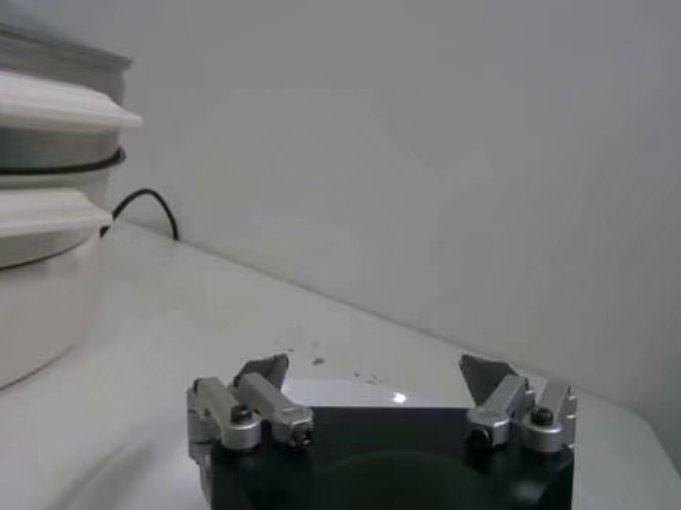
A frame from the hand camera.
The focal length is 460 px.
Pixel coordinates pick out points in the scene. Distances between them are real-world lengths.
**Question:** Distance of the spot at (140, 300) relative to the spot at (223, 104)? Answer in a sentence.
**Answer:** The estimated distance from the spot at (140, 300) to the spot at (223, 104) is 26.8 centimetres.

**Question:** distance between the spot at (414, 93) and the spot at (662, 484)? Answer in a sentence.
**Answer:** Going straight from the spot at (414, 93) to the spot at (662, 484) covers 43.6 centimetres.

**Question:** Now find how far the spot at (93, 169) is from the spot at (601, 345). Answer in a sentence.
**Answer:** The segment joining the spot at (601, 345) and the spot at (93, 169) has a length of 50.1 centimetres.

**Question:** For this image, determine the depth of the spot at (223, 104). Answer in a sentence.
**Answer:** The distance between the camera and the spot at (223, 104) comes out to 57.8 centimetres.

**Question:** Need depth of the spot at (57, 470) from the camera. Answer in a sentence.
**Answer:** The camera depth at the spot at (57, 470) is 25.8 centimetres.

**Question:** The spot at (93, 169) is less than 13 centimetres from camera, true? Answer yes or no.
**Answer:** no

